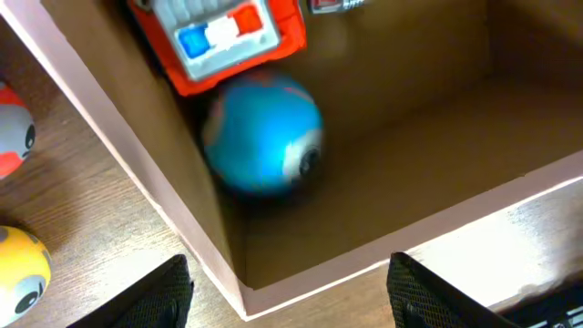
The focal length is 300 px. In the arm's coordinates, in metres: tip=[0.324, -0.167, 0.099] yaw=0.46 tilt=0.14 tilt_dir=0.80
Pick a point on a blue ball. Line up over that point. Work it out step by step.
Blue ball: pixel (261, 131)
Spot straight below the gripper: (275, 189)
Gap right in the picture: about -0.005 m
Gap up in the picture: about 0.029 m
Picture right, in the arm's axes = (cos(yaw), sin(yaw)) = (cos(0.46), sin(0.46)) = (0.896, 0.444)
Picture up, in the arm's axes = (-sin(yaw), cos(yaw)) = (-0.444, 0.896)
Move = gap right * picture right + gap up * picture up = -0.005 * (0.896, 0.444) + 0.029 * (-0.444, 0.896) = (-0.017, 0.024) m
Target = tip + move = (0.324, -0.167) + (-0.017, 0.024) = (0.307, -0.143) m
Distance to move = sqrt((-0.017)^2 + 0.024^2) = 0.029 m
Lined up to begin with (within 0.02 m)? 0.029 >= 0.02, so no
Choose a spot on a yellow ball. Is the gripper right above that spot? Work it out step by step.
Yellow ball: pixel (25, 258)
Spot straight below the gripper: (275, 189)
Gap right in the picture: about -0.143 m
Gap up in the picture: about -0.050 m
Picture right, in the arm's axes = (cos(yaw), sin(yaw)) = (cos(0.46), sin(0.46)) = (0.896, 0.444)
Picture up, in the arm's axes = (-sin(yaw), cos(yaw)) = (-0.444, 0.896)
Move = gap right * picture right + gap up * picture up = -0.143 * (0.896, 0.444) + (-0.050) * (-0.444, 0.896) = (-0.106, -0.108) m
Target = tip + move = (0.324, -0.167) + (-0.106, -0.108) = (0.218, -0.275) m
Distance to move = sqrt((-0.106)^2 + (-0.108)^2) = 0.151 m
Lined up (within 0.02 m)? 0.151 >= 0.02, so no
